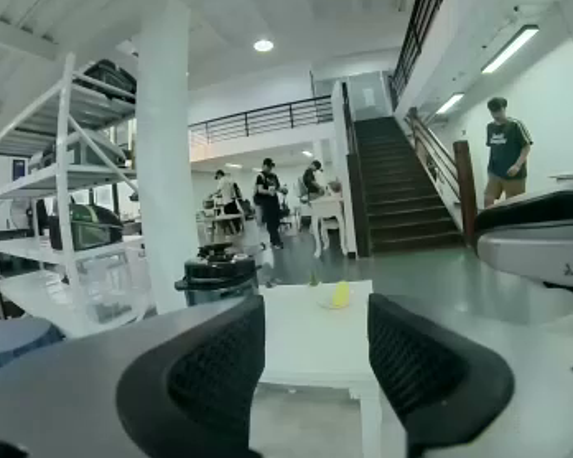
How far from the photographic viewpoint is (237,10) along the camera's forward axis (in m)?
4.53

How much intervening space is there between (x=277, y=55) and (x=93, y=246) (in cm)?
708.4

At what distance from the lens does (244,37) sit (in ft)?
18.40

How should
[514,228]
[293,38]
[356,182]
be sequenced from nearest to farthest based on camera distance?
[514,228], [356,182], [293,38]

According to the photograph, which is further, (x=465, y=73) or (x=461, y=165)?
(x=465, y=73)

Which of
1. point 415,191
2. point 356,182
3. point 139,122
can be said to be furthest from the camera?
point 415,191

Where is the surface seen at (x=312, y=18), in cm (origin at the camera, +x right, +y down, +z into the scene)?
(57.8, -558.5, 514.1)

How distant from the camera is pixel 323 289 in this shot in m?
1.11

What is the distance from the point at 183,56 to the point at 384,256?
2.88 meters

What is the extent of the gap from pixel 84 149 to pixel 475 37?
3.73 metres

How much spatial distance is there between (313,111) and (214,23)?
142.98 inches

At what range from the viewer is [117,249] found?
4.217 feet

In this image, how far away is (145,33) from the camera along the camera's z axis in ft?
3.98

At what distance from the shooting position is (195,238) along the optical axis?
155.3cm

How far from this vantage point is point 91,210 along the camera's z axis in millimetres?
1188

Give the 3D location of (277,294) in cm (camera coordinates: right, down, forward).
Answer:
(-4.1, 28.8, 111.9)

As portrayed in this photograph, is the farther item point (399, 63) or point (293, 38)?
point (293, 38)

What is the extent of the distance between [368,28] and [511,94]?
477.9 cm

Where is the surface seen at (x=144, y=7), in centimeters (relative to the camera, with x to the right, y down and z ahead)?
(-106.8, -147.5, 120.2)

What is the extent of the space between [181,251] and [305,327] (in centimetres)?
94.6

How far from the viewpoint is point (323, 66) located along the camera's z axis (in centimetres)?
635.5

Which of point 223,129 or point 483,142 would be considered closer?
point 483,142

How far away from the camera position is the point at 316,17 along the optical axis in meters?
5.22
